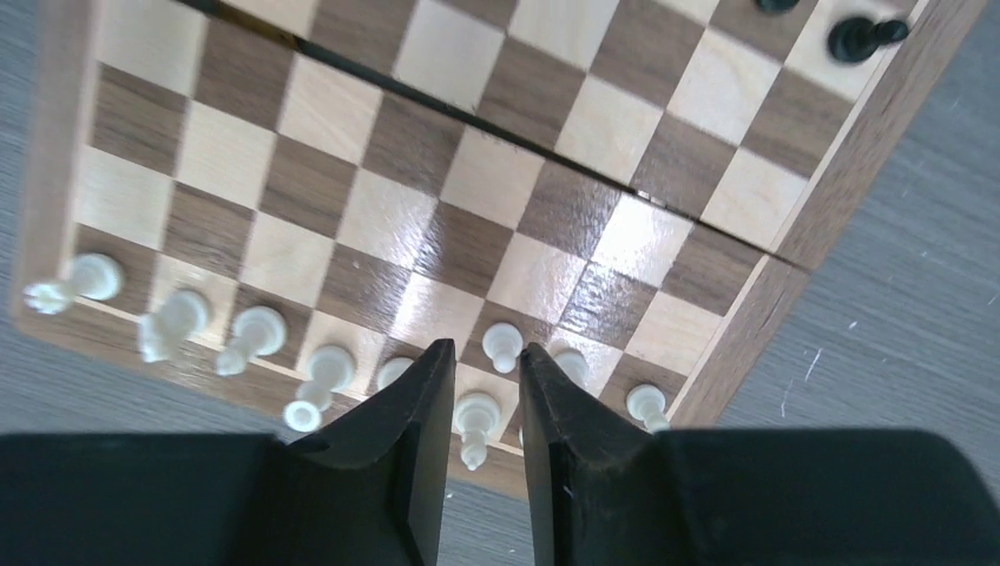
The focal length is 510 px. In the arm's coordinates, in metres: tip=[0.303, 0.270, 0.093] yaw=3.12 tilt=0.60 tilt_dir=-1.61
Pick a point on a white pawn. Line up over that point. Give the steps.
White pawn: at (502, 341)
Spot straight below the gripper: (483, 299)
Gap right in the image ≈ 0.007 m
Gap up in the image ≈ -0.018 m
Image right, in the arm's axes = (cos(yaw), sin(yaw)) = (cos(3.12), sin(3.12)) = (-1.000, 0.022)
Image up, in the arm's axes = (-sin(yaw), cos(yaw)) = (-0.022, -1.000)
Move = gap right × image right + gap up × image up = 0.007 × (-1.000, 0.022) + (-0.018) × (-0.022, -1.000) = (-0.007, 0.018) m
New position = tip + move = (0.303, 0.270) + (-0.007, 0.018) = (0.296, 0.288) m
Distance to move = √((-0.007)² + 0.018²) = 0.019 m
Lined up before the move (within 0.02 m)? 0.019 < 0.02, so yes
